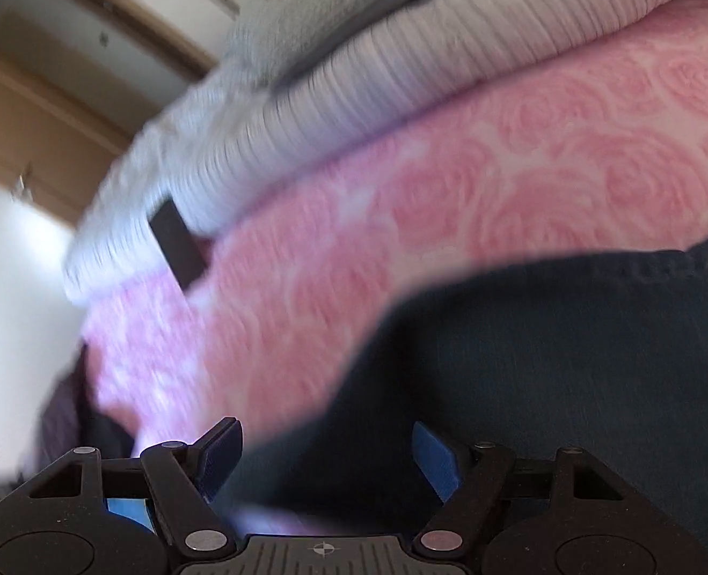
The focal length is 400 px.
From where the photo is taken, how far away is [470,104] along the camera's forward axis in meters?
0.40

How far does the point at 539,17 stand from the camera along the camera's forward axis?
298 mm

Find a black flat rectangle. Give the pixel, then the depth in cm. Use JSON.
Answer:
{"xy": [177, 248], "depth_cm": 62.4}

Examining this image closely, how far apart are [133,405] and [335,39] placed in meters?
0.63

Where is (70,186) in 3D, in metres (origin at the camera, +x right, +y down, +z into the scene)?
(-1.199, -0.465, 1.366)

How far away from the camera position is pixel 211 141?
22.18 inches

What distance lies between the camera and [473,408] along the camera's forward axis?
25.5cm

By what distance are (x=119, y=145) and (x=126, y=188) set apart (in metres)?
1.10

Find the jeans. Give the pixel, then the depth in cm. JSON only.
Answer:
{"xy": [566, 387], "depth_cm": 22.5}

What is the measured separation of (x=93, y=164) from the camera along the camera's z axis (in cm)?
147.5

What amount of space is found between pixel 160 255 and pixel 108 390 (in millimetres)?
296

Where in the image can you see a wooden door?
[2, 92]

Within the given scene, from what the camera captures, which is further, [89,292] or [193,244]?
[89,292]

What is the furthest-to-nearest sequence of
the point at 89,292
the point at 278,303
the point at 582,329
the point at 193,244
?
the point at 89,292 > the point at 193,244 > the point at 278,303 > the point at 582,329

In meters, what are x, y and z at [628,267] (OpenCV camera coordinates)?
(0.191, -0.018, 0.228)

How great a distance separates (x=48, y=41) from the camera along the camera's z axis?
1.41 metres

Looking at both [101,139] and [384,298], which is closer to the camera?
[384,298]

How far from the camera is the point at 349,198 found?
18.06 inches

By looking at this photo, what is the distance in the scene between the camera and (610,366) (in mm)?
212

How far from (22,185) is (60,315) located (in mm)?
573
